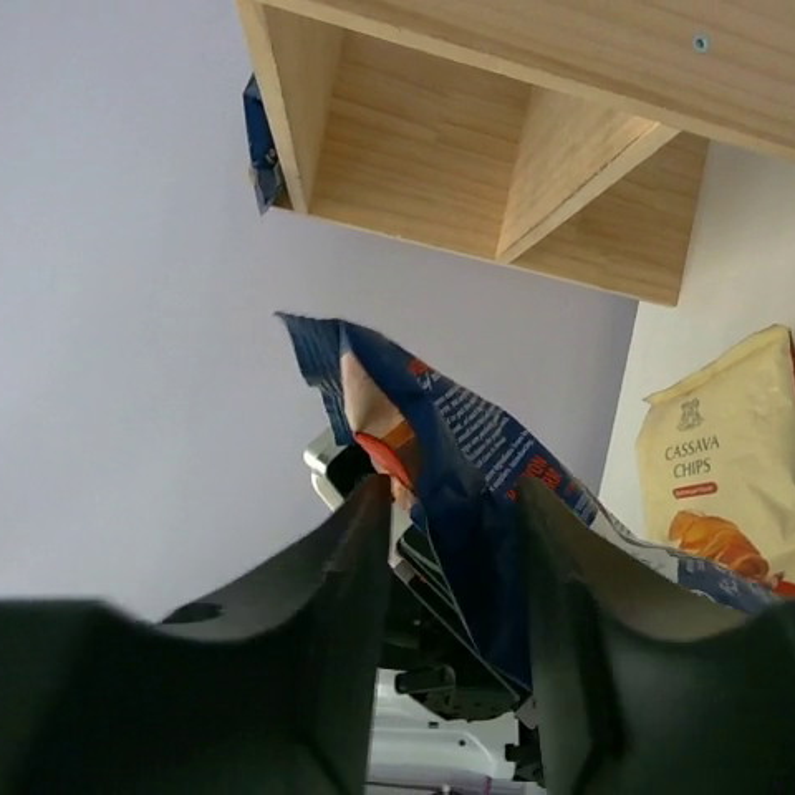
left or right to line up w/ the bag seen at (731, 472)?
right
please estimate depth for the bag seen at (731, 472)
48.6cm
